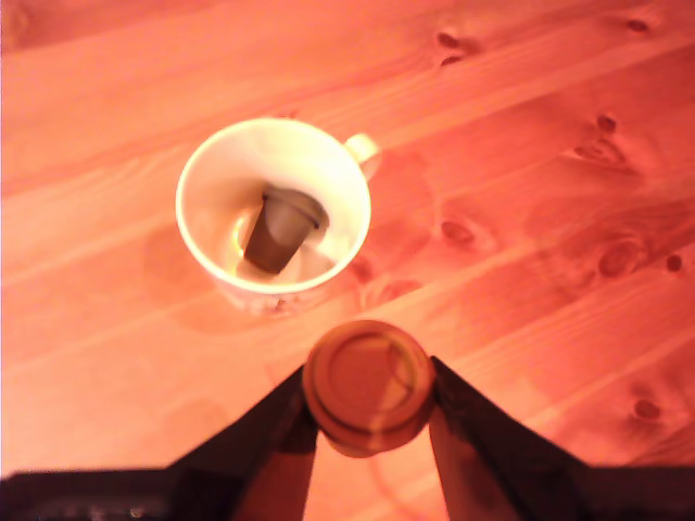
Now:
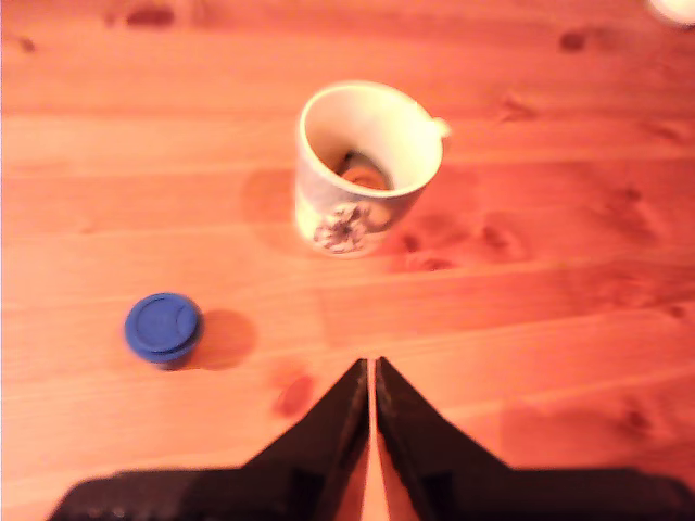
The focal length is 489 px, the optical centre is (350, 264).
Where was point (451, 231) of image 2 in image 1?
[405, 241]
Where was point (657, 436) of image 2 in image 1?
[668, 422]
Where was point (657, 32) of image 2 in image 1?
out of view
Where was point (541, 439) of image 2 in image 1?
hidden
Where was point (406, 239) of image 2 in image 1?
[357, 267]
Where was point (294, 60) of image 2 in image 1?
[164, 55]
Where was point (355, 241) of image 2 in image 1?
[294, 308]
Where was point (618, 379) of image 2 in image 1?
[620, 367]
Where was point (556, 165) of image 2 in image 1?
[514, 111]
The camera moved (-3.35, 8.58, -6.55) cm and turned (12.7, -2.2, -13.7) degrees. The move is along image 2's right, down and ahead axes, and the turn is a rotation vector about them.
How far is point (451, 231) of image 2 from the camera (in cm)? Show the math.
In image 1: (405, 241)
Lens distortion: small
Without the rotation = (405, 241) rotated by (-12.7, 2.2, 13.7) degrees = (416, 366)
Disparity in y = 366 - 231 = 135 px
Pixels from centre = 366 - 264 = 102 px
Depth = (focal length * move down - pixels from centre * move ahead) / disparity = (489 * 8.58 - 102 * (-6.55)) / 135 = (4195.62 - (-668.1)) / 135 = 4863.72 / 135 = 36.0 cm
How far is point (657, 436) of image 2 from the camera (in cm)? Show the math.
In image 1: (668, 422)
Lens distortion: small
Without the rotation = (668, 422) rotated by (-12.7, 2.2, 13.7) degrees = (670, 648)
Disparity in y = 648 - 436 = 212 px
Pixels from centre = 648 - 264 = 384 px
Depth = (focal length * move down - pixels from centre * move ahead) / disparity = (489 * 8.58 - 384 * (-6.55)) / 212 = (4195.62 - (-2515.2)) / 212 = 6710.82 / 212 = 31.7 cm
